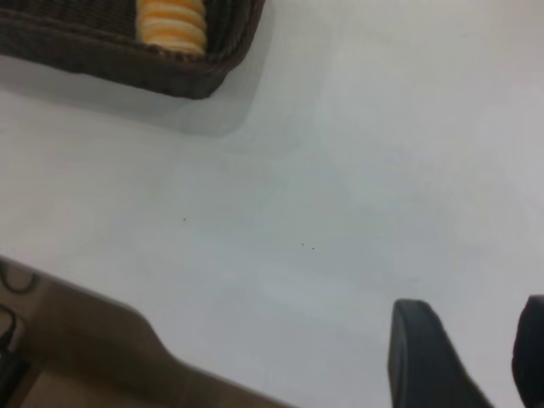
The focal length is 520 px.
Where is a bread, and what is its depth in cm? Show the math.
Pixel: (172, 24)
Endpoints: (136, 27), (206, 27)
Size in the image = 206 - 136 = 70 px
True size ≈ 6.3 cm
Distance = focal length × true size / size in the image = 520 × 6.3 / 70 = 46.8 cm
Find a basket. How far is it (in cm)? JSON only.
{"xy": [102, 50], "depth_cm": 41.2}
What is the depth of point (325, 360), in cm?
40.6
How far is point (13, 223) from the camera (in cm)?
43.1
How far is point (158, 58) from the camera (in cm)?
40.4
